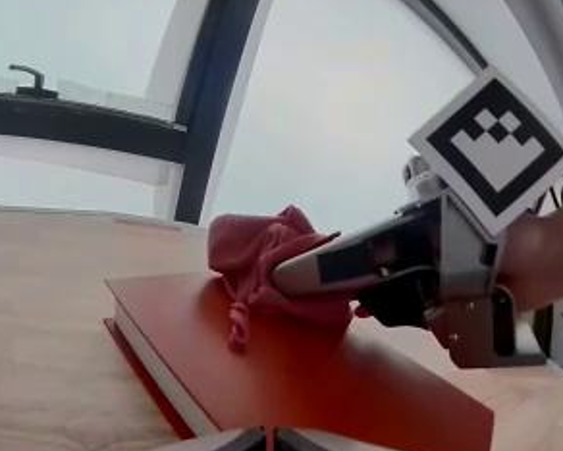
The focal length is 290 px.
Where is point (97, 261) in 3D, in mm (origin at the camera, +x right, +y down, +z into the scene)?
(-204, 33, 286)

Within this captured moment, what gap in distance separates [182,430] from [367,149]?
1.179 meters

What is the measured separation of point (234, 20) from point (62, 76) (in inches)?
18.97

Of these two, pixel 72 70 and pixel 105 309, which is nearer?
pixel 105 309

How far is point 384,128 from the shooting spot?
116.3cm

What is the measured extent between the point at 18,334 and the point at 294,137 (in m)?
0.966

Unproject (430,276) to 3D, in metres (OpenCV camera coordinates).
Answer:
(0.093, 0.029, 0.168)

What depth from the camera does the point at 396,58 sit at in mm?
1101

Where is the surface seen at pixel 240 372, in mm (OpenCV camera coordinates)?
(-21, 74, 132)

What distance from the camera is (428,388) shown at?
0.151m

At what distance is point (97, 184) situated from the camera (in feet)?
2.453

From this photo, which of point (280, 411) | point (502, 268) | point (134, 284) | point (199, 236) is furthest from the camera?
point (199, 236)

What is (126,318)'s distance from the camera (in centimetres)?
16.2

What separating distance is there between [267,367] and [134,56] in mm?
903

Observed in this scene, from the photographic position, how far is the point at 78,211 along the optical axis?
1.454 ft

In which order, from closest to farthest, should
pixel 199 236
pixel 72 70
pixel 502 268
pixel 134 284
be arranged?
pixel 502 268 → pixel 134 284 → pixel 199 236 → pixel 72 70

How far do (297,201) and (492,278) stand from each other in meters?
0.954

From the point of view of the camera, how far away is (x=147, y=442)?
0.353ft

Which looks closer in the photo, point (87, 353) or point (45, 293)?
point (87, 353)

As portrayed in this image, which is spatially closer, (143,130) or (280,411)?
(280,411)

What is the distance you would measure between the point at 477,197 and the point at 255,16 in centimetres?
95.9

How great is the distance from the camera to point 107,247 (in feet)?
1.087

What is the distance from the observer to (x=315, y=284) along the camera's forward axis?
0.602 feet
